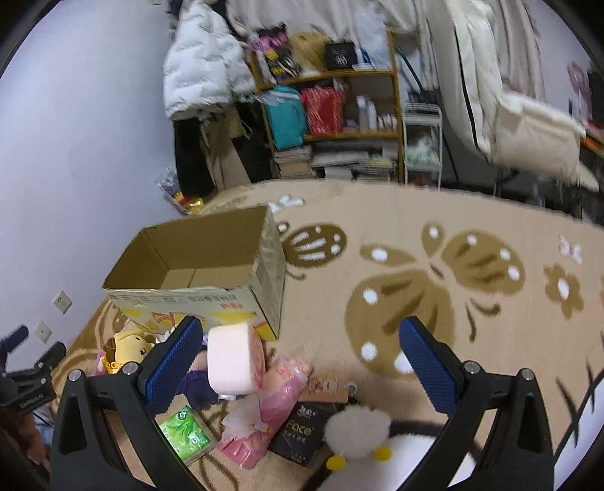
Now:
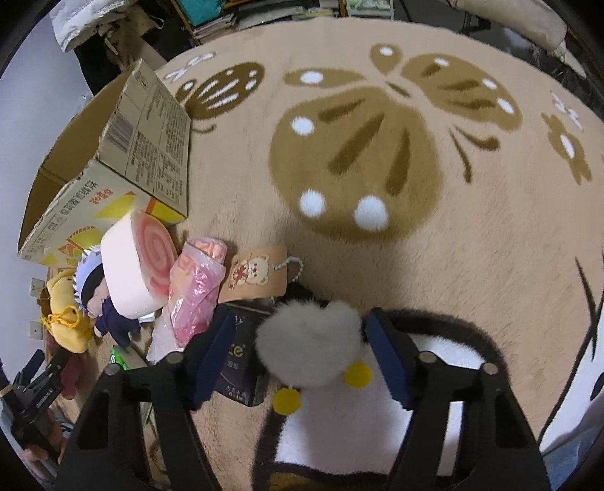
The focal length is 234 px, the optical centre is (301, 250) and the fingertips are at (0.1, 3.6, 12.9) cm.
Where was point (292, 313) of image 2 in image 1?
[354, 411]
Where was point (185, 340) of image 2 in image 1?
[269, 419]
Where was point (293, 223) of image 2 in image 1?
[355, 362]
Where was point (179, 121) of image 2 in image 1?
[280, 262]
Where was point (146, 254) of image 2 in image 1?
[253, 356]
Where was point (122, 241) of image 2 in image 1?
[234, 340]
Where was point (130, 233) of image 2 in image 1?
[245, 338]
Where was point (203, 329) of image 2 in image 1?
[285, 414]
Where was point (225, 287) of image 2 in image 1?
[305, 392]
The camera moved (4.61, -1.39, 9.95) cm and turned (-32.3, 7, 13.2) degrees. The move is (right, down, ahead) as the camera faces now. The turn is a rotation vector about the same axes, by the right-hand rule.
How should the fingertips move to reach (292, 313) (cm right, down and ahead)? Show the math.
Match in image 1: (354, 411)
Lens distortion: too large to triangulate
Estimated depth ~ 12.0 cm
Right of the camera = (x - centre x) * depth / focal length = (292 - 301) * 12.0 / 234 = -0.5 cm
Down from the camera = (y - centre y) * depth / focal length = (313 - 250) * 12.0 / 234 = 3.2 cm
Offset = (right, down, depth) - fingertips = (-0.5, 3.2, 12.0) - (0.1, 3.6, 12.9) = (-0.6, -0.4, -0.9) cm
Would closing now pinch that exact spot? yes
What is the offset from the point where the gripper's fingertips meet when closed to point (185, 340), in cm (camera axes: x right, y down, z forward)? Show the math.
Match in image 1: (269, 419)
Lens distortion: too large to triangulate
Estimated depth ~ 13.5 cm
Right of the camera ~ -7.8 cm
Down from the camera ~ 6.1 cm
Offset = (right, down, depth) - fingertips = (-7.8, 6.1, 13.5) - (0.1, 3.6, 12.9) = (-7.9, 2.5, 0.6) cm
Would closing now pinch that exact spot? no
